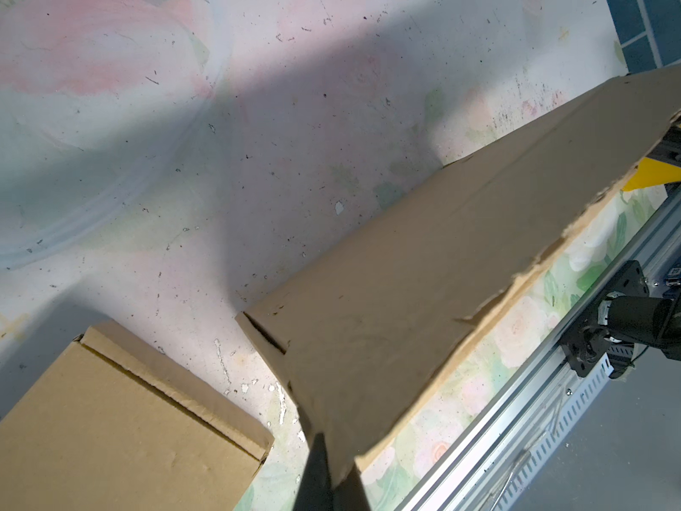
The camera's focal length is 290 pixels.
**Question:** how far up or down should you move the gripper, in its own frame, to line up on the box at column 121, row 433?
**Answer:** The TCP, moving up or down in the tool frame to center on the box at column 121, row 433, needs to go 9.0 centimetres down.

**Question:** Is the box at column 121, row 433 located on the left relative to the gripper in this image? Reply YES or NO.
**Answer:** YES.

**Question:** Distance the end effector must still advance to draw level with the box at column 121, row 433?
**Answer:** Measured along the approach axis, the fingertips are short of the box at column 121, row 433 by 7.3 centimetres.

